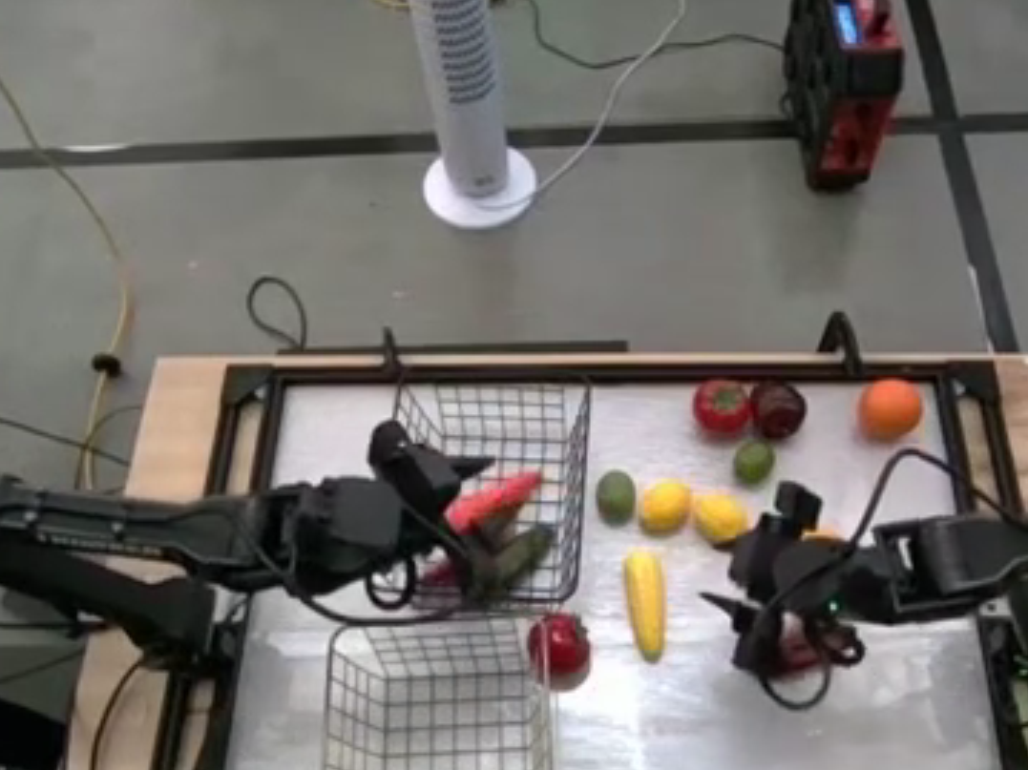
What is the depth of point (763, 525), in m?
0.864
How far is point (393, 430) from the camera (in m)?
0.833
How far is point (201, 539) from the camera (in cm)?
71.7
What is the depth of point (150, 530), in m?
0.710
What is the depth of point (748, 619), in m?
0.850
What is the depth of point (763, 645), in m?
0.821
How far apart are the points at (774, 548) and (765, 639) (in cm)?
8.9
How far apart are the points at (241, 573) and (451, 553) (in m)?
0.176
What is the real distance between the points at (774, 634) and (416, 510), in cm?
34.3
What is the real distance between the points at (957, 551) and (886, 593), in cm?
6.5
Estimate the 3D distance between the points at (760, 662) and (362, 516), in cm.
37.2
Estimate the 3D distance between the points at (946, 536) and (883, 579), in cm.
6.1
